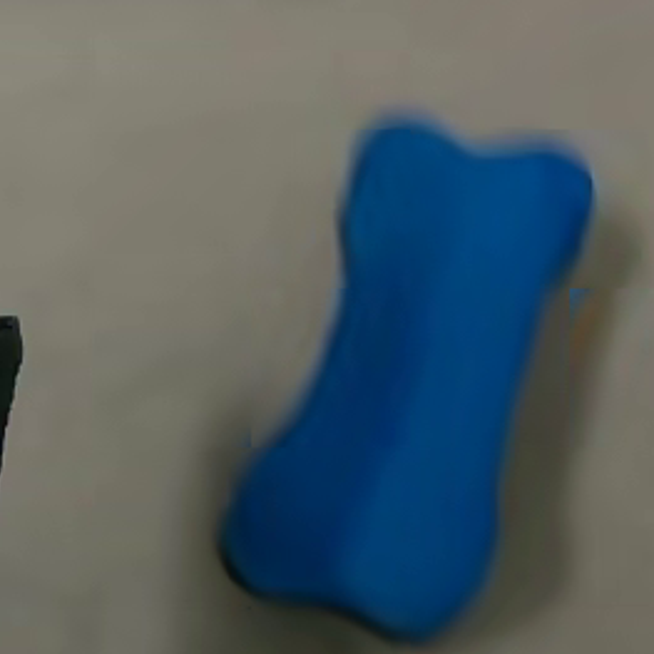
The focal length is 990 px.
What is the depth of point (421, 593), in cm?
11.9
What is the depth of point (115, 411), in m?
0.14
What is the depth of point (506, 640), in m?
0.12
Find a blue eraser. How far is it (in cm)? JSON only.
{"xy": [416, 371], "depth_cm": 13.2}
